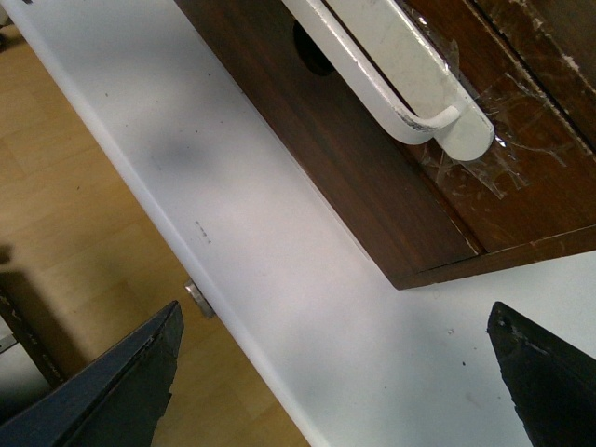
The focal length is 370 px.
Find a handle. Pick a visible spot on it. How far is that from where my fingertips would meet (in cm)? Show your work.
Where the fingertips would meet: pixel (327, 311), depth ≈ 10.0 cm
Handle: pixel (416, 70), depth ≈ 17.7 cm
Ahead = object depth − fingertip depth = 17.7 − 10.0 = 7.7 cm
Right of the fingertips ≈ 4.9 cm
Down from the fingertips ≈ -9.8 cm
Distance = √(ahead² + right² + down²) = √(7.7² + 4.9² + (-9.8)²) = 13.4 cm
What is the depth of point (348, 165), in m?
0.267
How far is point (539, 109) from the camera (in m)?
0.150
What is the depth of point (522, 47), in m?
0.143
